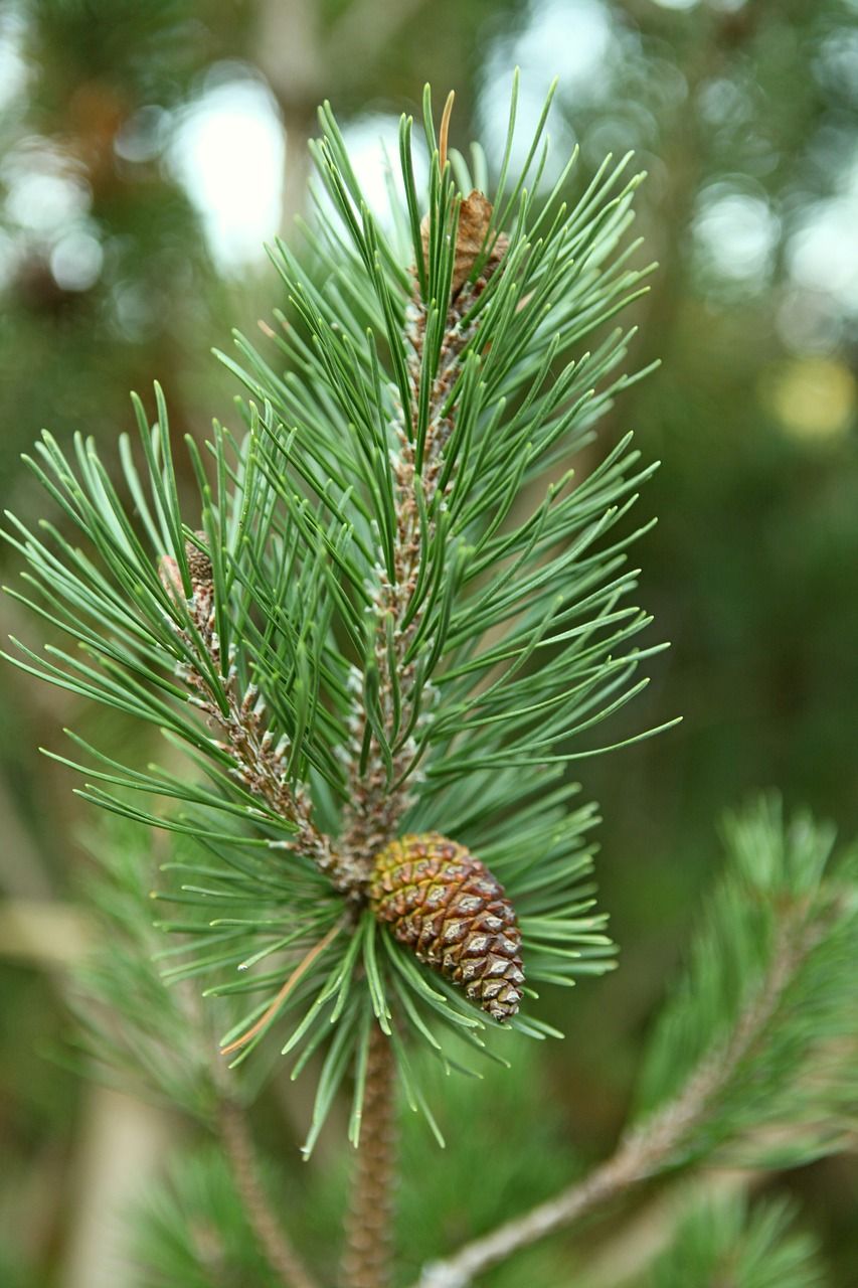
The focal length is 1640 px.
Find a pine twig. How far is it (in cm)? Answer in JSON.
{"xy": [243, 718], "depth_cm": 33.0}
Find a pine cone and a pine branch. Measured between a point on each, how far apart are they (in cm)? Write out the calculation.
Pine cone: at (451, 918), depth ≈ 33.0 cm
Pine branch: at (411, 539), depth ≈ 34.0 cm
Gap across the image ≈ 7.7 cm
Depth gap = 34.0 - 33.0 = 1.0 cm
Distance = sqrt(gap across the image^2 + depth gap^2) = sqrt(7.7^2 + 1.0^2) = 7.8 cm
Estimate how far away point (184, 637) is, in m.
0.322
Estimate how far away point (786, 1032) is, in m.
0.447
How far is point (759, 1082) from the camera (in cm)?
44.8
